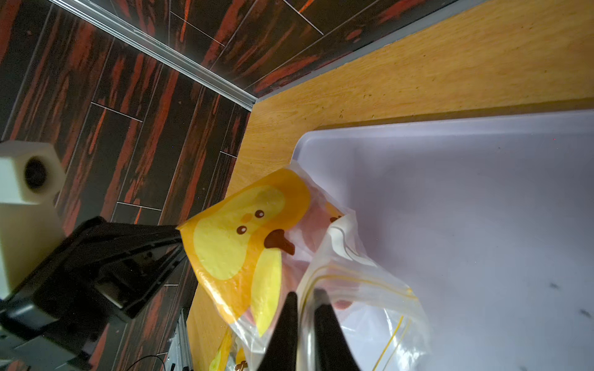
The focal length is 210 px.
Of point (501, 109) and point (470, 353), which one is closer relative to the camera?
point (470, 353)

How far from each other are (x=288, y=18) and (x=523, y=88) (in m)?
0.326

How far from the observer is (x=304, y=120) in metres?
0.415

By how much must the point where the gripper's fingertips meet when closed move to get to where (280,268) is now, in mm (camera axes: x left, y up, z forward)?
(14, 0, 38)

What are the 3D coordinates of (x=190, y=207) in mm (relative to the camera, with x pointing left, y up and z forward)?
(382, -77, 720)

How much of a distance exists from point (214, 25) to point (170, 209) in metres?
0.530

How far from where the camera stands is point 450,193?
0.179 meters

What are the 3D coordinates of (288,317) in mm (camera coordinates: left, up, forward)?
(4, -45, 75)

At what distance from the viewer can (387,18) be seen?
11.56 inches

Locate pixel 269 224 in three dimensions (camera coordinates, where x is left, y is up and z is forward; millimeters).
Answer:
(22, -27, 150)

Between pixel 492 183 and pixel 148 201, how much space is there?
79.7 cm

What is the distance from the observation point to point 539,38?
0.535ft

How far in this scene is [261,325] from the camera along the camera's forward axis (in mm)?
127

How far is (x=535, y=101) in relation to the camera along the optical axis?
0.155m

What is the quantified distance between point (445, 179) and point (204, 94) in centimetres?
74.2

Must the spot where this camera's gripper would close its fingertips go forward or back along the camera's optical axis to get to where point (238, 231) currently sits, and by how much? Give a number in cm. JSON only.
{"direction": "forward", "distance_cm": 5.3}

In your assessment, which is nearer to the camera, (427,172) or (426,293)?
(426,293)

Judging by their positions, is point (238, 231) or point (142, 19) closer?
point (238, 231)

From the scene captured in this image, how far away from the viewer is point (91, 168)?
569 mm

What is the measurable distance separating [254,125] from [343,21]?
38.6 centimetres

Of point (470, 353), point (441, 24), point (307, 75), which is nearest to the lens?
point (470, 353)

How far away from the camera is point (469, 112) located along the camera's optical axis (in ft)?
0.617

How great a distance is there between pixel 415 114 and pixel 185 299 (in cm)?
87.7

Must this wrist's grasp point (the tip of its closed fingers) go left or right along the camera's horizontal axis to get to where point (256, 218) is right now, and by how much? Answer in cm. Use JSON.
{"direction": "left", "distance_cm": 3.3}

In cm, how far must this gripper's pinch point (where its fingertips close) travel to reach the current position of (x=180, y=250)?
12.0

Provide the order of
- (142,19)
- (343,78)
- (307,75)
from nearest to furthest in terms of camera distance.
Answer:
(343,78), (307,75), (142,19)

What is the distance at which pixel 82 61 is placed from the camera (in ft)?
1.753
